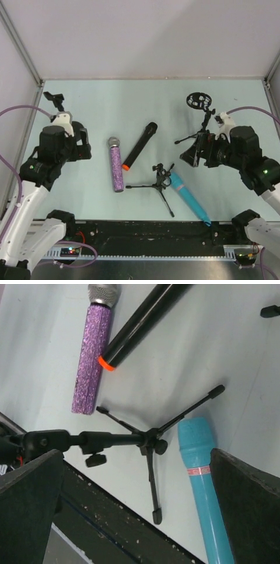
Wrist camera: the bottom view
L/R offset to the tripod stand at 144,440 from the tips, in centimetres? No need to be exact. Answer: 1 cm to the right
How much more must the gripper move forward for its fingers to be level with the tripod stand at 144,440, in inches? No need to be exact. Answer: 5 in
